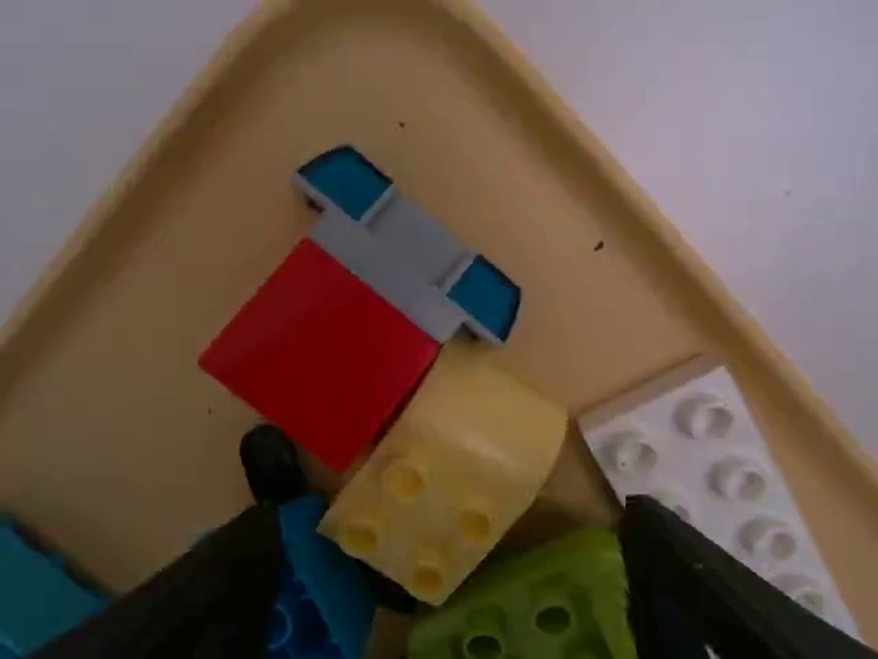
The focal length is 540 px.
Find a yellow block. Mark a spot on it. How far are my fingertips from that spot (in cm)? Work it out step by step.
Where the fingertips would meet: at (453, 529), depth: about 9.5 cm
Yellow block: at (458, 459), depth: about 10.5 cm
Forward = object depth - fingertip depth = 10.5 - 9.5 = 1.0 cm
Right of the fingertips: about 0.1 cm
Down from the fingertips: about -1.0 cm
Straight-line distance = sqrt(forward^2 + right^2 + down^2) = sqrt(1.0^2 + 0.1^2 + (-1.0)^2) = 1.4 cm
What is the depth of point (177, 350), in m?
0.124
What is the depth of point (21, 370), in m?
0.127
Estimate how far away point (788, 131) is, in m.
0.105
